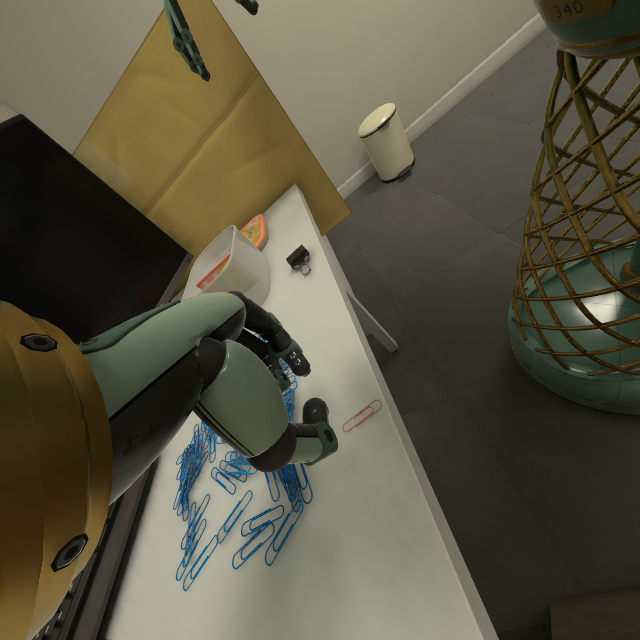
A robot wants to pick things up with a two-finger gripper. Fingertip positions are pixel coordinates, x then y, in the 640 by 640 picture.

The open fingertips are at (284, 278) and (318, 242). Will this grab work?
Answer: Yes

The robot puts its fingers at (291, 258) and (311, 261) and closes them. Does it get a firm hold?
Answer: Yes

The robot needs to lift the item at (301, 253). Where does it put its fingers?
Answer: [[288, 272], [313, 247]]

